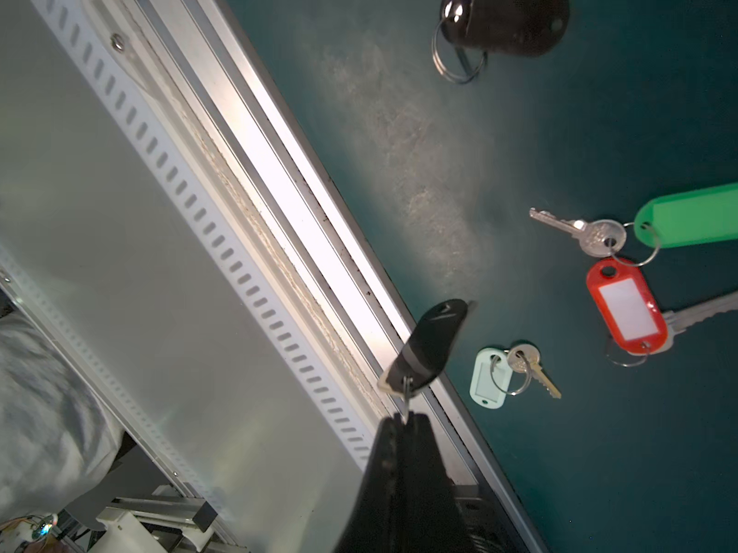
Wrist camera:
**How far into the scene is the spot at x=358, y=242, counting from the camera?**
Approx. 19.4 cm.

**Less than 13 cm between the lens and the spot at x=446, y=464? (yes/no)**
No.

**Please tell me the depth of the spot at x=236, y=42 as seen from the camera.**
Approx. 17.1 cm.

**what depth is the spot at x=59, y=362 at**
Approx. 61.2 cm.

